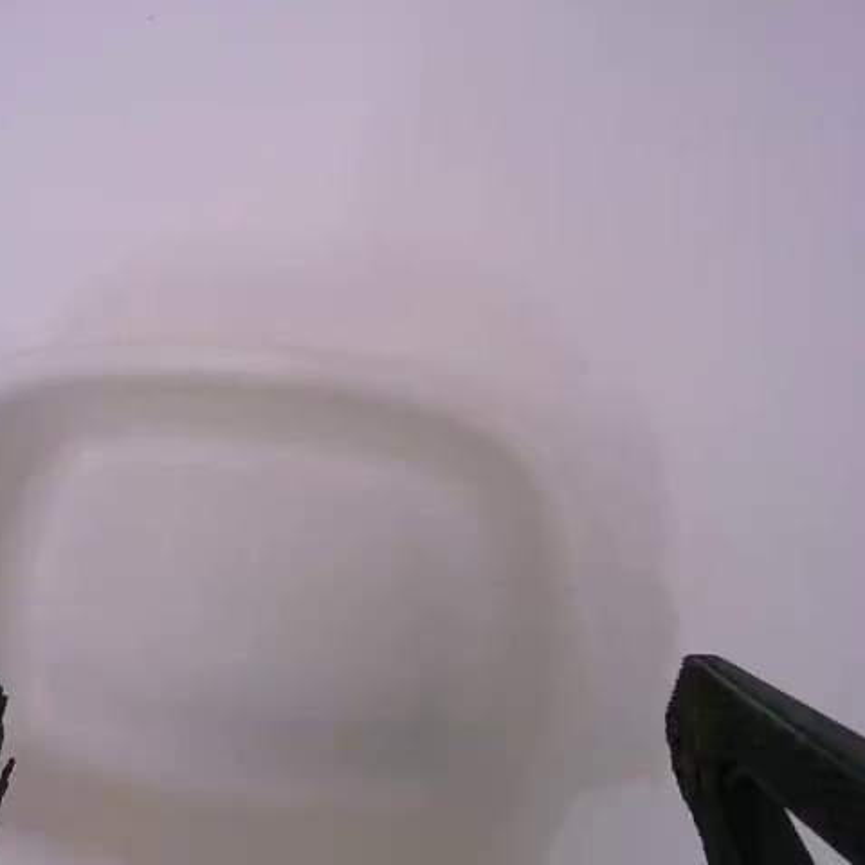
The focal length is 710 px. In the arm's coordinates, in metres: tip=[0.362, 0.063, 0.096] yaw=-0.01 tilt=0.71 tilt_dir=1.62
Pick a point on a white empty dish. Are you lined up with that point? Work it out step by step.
White empty dish: at (280, 559)
Spot straight below the gripper: (365, 656)
Error right in the image ≈ -0.026 m
Error up in the image ≈ 0.030 m
Image right, in the arm's axes = (cos(yaw), sin(yaw)) = (cos(-0.01), sin(-0.01)) = (1.000, -0.010)
Image up, in the arm's axes = (-sin(yaw), cos(yaw)) = (0.010, 1.000)
Move = error right · image right + error up · image up = -0.026 · (1.000, -0.010) + 0.030 · (0.010, 1.000) = (-0.026, 0.030) m
Target = tip + move = (0.362, 0.063) + (-0.026, 0.030) = (0.336, 0.093) m
Length of the move = √((-0.026)² + 0.030²) = 0.040 m
Lined up (within 0.02 m)? 0.040 ≥ 0.02, so no
